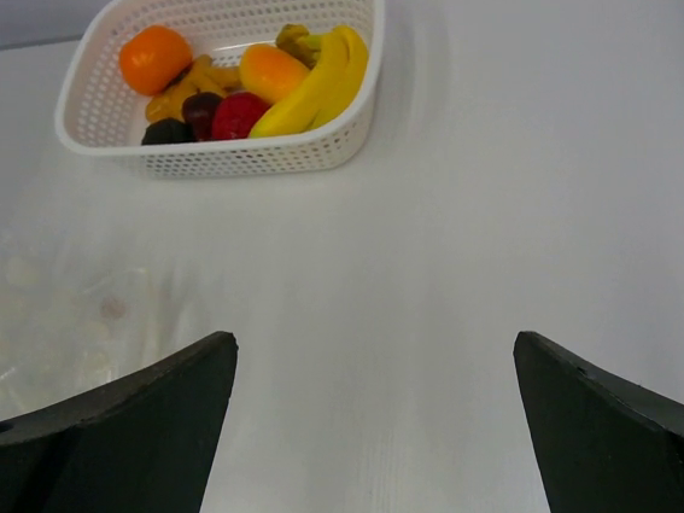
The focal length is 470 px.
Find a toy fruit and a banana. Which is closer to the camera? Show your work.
Toy fruit: at (153, 57), depth ~ 53.9 cm
Banana: at (293, 114), depth ~ 46.0 cm
Depths: 46.0 < 53.9
Answer: banana
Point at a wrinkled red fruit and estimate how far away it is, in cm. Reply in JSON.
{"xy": [239, 110], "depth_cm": 47.9}
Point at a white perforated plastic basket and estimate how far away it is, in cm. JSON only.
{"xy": [221, 19], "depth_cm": 57.3}
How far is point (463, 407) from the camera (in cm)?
39.8
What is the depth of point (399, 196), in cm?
48.1
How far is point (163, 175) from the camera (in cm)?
53.4
